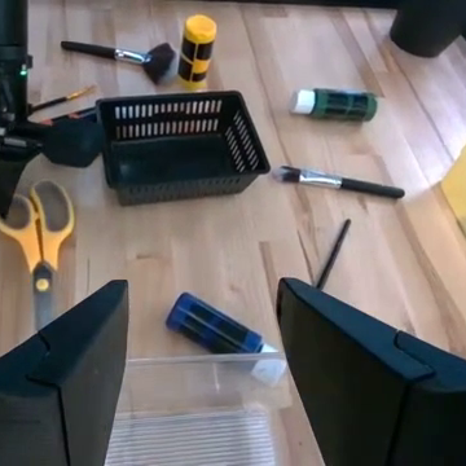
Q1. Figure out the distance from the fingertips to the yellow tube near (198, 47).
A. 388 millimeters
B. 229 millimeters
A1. A

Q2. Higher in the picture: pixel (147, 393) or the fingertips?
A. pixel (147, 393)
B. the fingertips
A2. B

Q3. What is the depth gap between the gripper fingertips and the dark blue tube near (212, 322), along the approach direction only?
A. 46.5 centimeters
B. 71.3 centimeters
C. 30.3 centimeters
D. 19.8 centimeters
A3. D

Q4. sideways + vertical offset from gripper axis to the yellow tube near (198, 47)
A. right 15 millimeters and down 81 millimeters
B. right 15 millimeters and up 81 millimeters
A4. B

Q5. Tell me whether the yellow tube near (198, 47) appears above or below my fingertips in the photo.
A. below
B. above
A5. B

